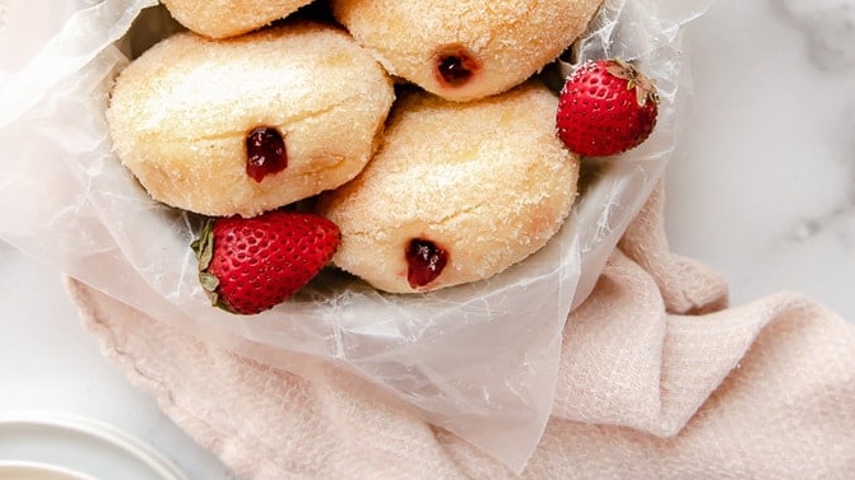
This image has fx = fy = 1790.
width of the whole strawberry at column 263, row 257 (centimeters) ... 2.9
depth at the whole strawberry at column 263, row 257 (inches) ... 22.4
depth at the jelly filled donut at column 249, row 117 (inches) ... 22.0
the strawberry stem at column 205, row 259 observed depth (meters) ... 0.577
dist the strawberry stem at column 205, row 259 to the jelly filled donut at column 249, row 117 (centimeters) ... 5.2
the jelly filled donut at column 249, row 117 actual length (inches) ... 3.6
